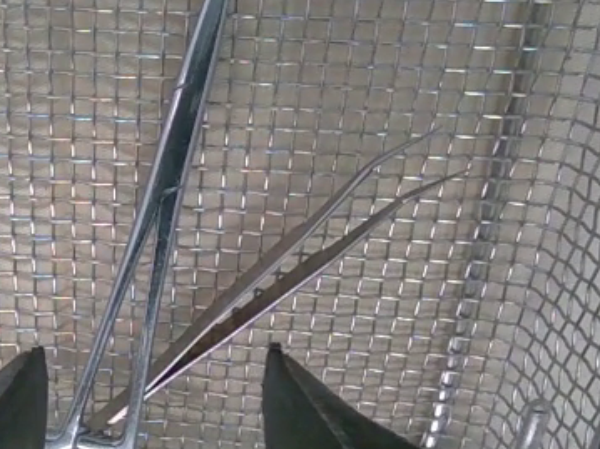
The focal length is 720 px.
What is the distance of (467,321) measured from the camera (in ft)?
0.630

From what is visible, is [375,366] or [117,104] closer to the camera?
[117,104]

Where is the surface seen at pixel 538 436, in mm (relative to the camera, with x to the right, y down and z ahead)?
(63, 57, 204)

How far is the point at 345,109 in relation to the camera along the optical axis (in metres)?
0.170

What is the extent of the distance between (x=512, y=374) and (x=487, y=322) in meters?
0.017

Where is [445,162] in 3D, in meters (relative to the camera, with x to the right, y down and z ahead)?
(0.032, -0.014, 0.177)

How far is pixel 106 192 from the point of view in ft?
0.560

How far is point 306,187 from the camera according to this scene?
6.91 inches

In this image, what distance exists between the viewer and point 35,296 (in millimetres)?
178

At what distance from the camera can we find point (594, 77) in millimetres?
173

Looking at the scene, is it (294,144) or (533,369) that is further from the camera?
(533,369)

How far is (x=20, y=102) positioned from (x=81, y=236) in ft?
0.116

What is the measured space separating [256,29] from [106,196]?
0.170 feet

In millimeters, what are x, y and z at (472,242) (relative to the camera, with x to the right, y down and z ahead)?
(40, 5, 185)

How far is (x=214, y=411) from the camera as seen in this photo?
19.5cm

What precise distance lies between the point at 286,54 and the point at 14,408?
9.8cm

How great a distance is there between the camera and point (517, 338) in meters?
0.194

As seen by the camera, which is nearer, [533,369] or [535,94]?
[535,94]

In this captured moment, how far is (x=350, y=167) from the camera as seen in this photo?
17.5 cm

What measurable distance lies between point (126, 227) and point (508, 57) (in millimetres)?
94

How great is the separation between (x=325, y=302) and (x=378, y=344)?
0.062 feet
